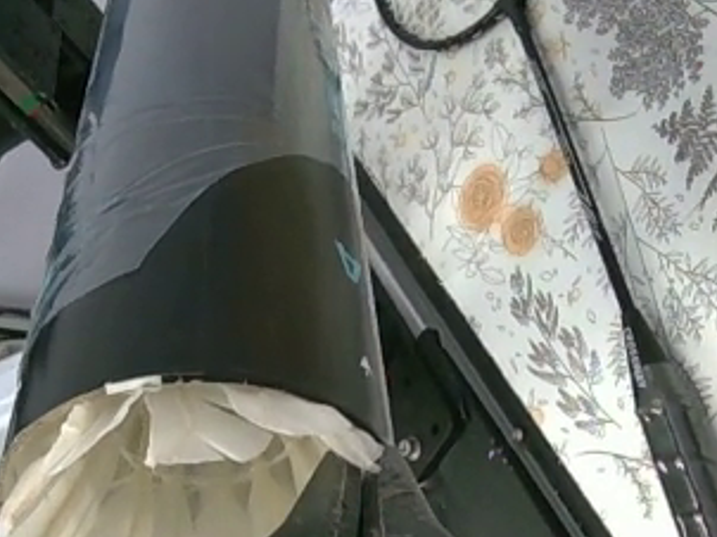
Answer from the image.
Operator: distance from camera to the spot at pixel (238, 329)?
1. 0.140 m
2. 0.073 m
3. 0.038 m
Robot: 1
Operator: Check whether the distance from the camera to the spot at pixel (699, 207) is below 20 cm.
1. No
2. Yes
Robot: 1
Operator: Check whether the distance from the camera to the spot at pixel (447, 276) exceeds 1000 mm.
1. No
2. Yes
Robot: 1
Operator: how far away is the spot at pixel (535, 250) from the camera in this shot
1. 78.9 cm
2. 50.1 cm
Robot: 2
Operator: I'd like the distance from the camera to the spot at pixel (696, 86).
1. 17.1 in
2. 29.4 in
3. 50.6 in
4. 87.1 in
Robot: 1
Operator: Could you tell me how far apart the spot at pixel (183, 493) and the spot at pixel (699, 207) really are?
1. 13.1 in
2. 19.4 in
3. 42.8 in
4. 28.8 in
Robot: 1
